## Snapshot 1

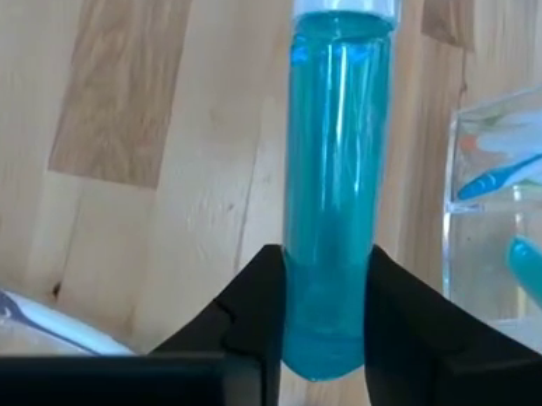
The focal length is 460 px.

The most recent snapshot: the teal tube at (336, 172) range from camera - 8.8 centimetres
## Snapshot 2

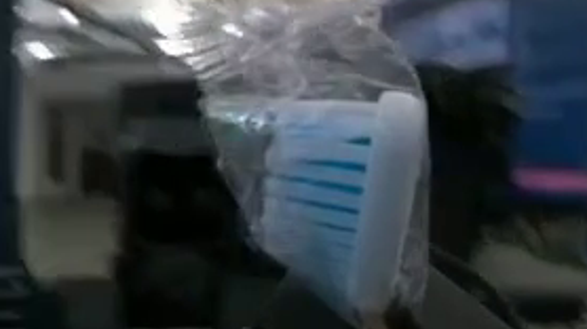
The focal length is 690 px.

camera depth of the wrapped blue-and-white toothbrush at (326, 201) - 8.2 centimetres
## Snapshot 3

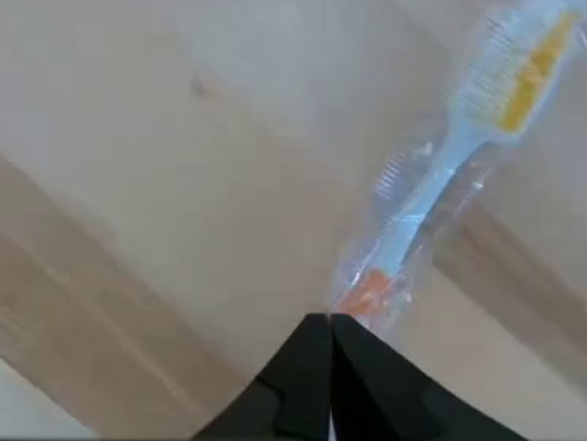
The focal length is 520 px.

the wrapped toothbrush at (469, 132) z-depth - 14.0 centimetres
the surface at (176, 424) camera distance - 13.2 centimetres
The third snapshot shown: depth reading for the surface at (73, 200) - 13.0 centimetres
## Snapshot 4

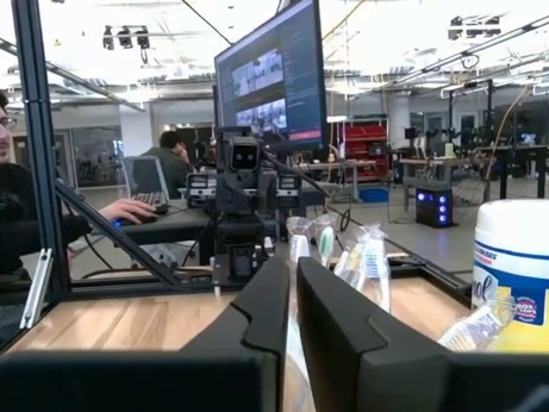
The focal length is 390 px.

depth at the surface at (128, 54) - 514.0 centimetres
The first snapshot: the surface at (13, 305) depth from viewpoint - 17.9 centimetres
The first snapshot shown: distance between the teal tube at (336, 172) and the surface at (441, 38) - 21.8 centimetres
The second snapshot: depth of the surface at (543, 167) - 93.7 centimetres
